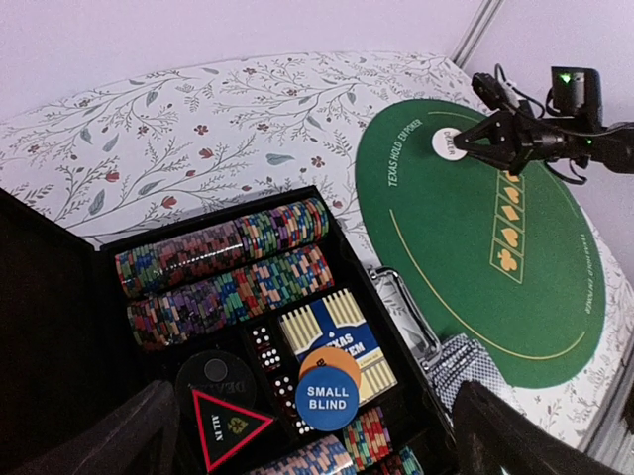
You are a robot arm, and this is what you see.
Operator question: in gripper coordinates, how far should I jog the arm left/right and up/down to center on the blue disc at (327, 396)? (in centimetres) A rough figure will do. right: 1 cm / down: 11 cm
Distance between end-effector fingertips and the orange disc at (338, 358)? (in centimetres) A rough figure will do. ~16 cm
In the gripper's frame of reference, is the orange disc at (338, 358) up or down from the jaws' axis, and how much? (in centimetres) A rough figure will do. down: 10 cm
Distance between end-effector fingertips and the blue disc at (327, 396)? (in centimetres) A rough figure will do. ~15 cm
